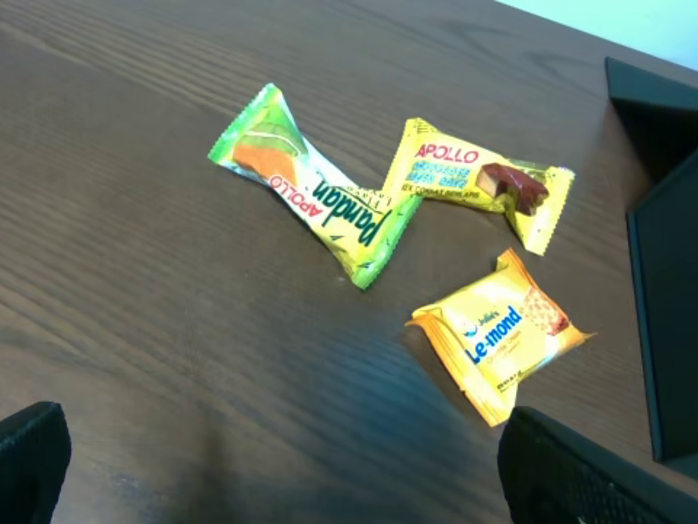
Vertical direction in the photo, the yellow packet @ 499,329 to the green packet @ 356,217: up.
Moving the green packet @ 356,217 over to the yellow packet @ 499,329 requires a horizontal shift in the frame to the right.
